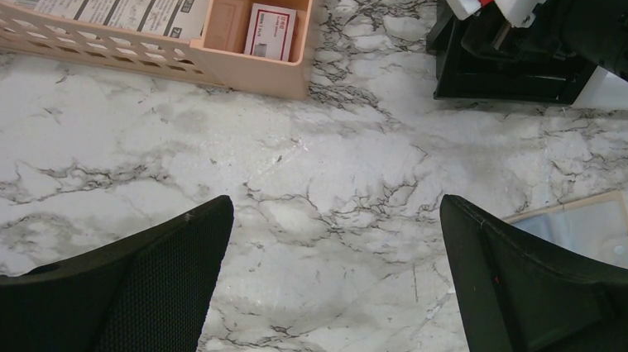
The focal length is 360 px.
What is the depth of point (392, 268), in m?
0.305
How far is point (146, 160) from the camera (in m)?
0.297
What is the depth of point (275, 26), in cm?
30.0
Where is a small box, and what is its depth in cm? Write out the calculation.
Location: (272, 31)
Endpoints: (248, 28), (292, 36)
Span in pixels = √((292 - 248)² + (36 - 28)²) = 45 px
Physical span ≈ 3.7 cm
Depth = focal length × physical span / span in pixels = 360 × 3.7 / 45 = 29.6 cm
